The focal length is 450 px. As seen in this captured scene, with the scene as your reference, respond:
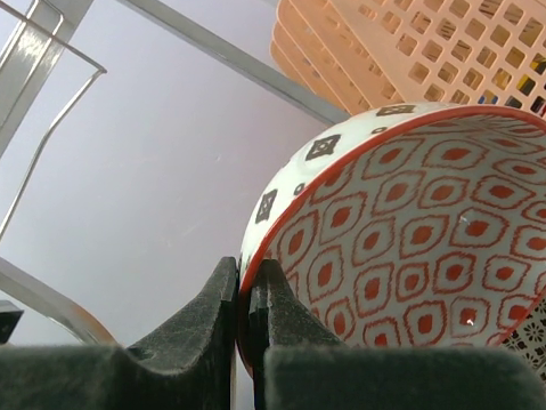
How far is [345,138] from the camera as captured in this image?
0.400ft

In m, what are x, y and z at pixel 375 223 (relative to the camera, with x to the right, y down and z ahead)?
(0.039, 0.007, 0.172)

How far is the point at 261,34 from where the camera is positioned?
701mm

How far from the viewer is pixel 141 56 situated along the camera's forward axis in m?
0.687

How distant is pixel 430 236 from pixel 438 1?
27.3 cm

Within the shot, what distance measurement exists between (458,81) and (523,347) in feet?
0.731

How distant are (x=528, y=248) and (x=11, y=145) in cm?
72.4

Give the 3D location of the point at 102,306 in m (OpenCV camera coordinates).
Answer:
(-0.275, 0.163, 0.715)

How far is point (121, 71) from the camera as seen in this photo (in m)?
0.687

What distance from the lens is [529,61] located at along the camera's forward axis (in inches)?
14.57

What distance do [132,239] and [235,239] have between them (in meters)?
0.162

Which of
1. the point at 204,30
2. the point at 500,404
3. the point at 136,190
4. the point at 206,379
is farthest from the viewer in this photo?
the point at 136,190

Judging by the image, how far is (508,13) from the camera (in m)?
0.372

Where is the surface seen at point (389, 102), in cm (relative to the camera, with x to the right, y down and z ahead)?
(11.4, -10.1, 44.3)

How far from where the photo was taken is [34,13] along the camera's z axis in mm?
253

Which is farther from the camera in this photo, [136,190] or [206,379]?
[136,190]

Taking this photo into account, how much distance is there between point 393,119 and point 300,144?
0.598 metres

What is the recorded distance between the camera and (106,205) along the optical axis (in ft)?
2.303

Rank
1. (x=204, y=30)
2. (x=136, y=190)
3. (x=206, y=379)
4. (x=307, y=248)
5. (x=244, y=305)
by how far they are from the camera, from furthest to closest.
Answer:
(x=136, y=190) → (x=204, y=30) → (x=307, y=248) → (x=244, y=305) → (x=206, y=379)

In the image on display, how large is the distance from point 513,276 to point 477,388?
0.544 feet

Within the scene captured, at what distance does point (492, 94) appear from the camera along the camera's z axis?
0.373 metres

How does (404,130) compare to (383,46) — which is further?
(383,46)

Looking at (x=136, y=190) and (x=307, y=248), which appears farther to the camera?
(x=136, y=190)
